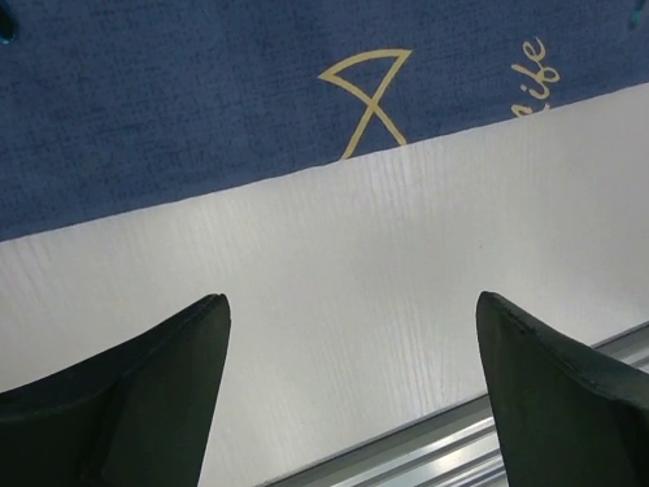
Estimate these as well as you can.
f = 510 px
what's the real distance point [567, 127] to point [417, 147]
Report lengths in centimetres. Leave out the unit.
10.5
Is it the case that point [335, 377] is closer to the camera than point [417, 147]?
no
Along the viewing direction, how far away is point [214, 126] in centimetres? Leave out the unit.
24.3
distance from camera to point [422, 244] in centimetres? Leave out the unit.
31.2
